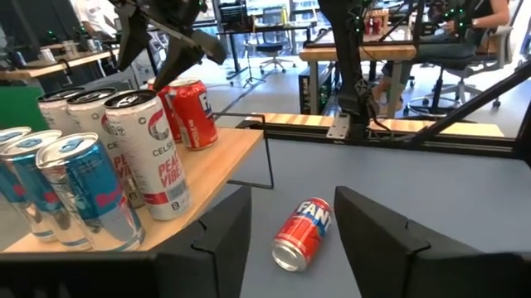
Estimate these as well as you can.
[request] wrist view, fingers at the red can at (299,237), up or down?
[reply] down
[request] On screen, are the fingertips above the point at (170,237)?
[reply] yes
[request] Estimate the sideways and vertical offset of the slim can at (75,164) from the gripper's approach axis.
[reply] left 6.8 inches, then down 1.3 inches
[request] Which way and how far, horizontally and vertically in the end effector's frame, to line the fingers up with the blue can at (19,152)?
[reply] left 9.1 inches, then down 1.0 inches
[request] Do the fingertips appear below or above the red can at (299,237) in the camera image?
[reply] above
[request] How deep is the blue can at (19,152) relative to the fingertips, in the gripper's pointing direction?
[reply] about 4.9 inches
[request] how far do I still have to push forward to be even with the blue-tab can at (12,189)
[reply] about 5.7 inches
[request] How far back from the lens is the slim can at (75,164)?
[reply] about 8.9 inches
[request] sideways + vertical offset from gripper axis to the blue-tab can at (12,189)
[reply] left 10.8 inches, then down 3.0 inches
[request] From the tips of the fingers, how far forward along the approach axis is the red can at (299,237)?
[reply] about 9.2 inches
